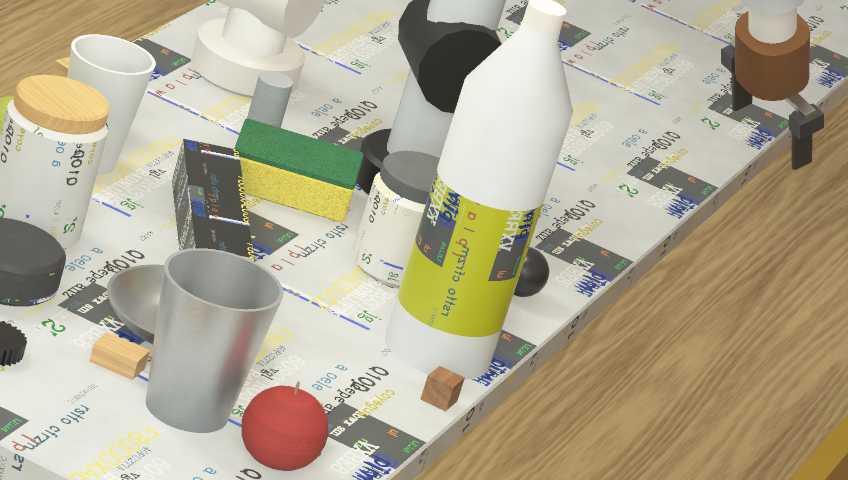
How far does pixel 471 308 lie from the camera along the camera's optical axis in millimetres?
2725

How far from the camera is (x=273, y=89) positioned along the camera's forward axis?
298.3 cm

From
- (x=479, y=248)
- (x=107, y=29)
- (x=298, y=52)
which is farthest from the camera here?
(x=107, y=29)

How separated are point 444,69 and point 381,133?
0.129 metres

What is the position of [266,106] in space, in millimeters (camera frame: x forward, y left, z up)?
(2990, 136, 115)

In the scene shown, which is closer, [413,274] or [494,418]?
[413,274]

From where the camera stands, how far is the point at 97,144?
2722 millimetres

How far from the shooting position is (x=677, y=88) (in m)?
3.427

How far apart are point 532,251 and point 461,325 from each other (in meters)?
0.191

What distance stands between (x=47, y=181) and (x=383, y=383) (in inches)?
12.10

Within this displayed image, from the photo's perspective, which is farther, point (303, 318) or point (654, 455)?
point (654, 455)

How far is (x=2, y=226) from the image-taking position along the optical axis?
8.844ft

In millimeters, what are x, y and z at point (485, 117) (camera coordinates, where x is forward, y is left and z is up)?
(2660, -47, 94)

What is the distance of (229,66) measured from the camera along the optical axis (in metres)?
3.109

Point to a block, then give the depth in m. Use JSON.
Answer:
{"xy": [119, 355], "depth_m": 2.608}

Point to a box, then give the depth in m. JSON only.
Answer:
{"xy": [211, 199], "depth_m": 2.825}

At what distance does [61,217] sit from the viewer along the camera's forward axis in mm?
2735

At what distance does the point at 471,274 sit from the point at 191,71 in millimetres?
527

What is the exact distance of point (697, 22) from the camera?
3602mm
